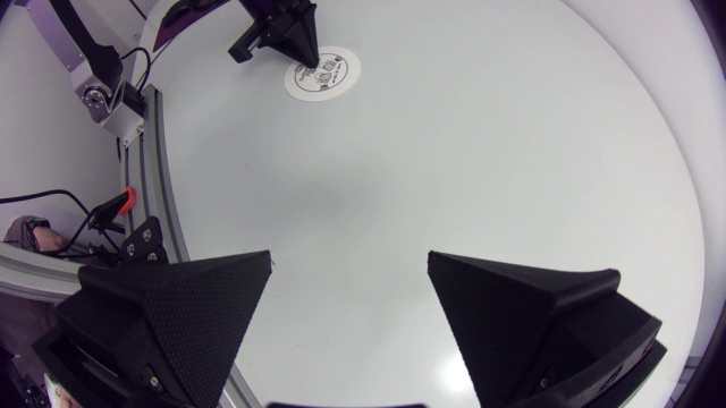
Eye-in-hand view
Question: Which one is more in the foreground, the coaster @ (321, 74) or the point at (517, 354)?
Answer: point at (517, 354)

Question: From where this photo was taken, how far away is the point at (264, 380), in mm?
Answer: 204

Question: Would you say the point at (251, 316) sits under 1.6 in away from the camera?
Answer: no

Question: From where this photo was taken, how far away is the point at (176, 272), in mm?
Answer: 56

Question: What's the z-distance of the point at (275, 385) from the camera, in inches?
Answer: 7.9

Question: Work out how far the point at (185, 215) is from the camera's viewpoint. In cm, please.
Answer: 27.4

